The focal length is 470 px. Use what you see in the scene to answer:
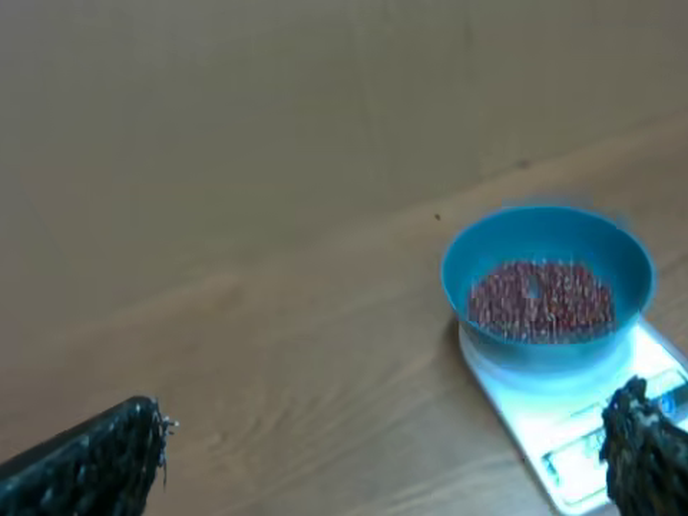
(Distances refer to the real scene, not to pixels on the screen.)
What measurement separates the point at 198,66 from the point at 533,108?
42.8cm

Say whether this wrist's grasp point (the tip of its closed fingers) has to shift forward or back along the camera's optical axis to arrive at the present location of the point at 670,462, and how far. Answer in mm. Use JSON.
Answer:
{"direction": "back", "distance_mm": 25}

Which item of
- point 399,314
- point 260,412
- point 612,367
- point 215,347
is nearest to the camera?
point 612,367

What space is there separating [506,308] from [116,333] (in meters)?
0.473

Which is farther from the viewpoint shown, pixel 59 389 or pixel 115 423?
pixel 59 389

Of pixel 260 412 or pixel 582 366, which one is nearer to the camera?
pixel 582 366

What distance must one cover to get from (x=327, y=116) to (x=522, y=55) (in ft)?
0.857

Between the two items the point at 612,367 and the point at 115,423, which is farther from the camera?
the point at 612,367

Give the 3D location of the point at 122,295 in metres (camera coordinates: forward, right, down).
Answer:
(0.642, -0.290, 0.050)

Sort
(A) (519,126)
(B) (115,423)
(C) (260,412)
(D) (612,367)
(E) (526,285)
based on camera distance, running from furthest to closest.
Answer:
(A) (519,126), (C) (260,412), (E) (526,285), (D) (612,367), (B) (115,423)

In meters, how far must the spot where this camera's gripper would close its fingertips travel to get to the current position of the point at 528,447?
0.304

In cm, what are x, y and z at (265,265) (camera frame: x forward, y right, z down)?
(63.8, -10.3, 1.1)

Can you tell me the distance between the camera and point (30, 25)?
456 mm

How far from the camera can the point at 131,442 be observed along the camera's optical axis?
0.292 feet

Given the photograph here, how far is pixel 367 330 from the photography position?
50.4cm

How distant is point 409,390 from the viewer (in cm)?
43.5

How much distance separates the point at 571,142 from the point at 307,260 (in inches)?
16.73

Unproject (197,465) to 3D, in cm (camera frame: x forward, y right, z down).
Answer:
(43.4, -13.2, 18.8)

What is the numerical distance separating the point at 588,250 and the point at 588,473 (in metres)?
0.197

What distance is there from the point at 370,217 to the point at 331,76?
19.8 cm

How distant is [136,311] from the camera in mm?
628

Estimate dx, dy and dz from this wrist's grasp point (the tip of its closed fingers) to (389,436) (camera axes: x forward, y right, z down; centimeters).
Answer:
(31.0, 3.2, 12.2)

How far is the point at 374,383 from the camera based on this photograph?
17.73 inches

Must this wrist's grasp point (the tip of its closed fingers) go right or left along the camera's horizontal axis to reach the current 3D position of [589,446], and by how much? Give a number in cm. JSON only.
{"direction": "right", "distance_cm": 17.8}

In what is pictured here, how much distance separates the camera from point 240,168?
57.8 centimetres

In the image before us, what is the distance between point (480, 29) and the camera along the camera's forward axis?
543mm

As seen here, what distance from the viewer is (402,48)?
538 mm
